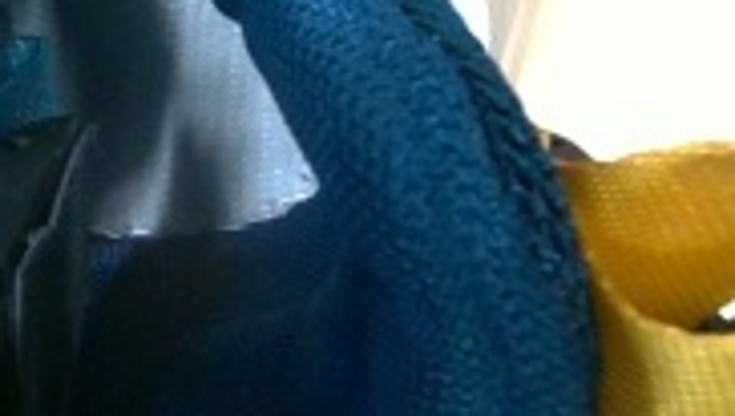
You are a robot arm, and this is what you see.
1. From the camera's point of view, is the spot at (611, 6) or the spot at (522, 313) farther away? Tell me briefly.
Farther: the spot at (611, 6)
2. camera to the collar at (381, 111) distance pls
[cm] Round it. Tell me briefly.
Somewhere near 7 cm.
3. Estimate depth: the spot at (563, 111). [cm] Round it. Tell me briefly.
46 cm or so.
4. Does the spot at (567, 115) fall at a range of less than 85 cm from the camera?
Yes
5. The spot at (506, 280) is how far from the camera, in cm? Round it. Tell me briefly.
Depth: 7 cm.
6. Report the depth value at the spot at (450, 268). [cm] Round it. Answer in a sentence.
The depth is 7 cm.
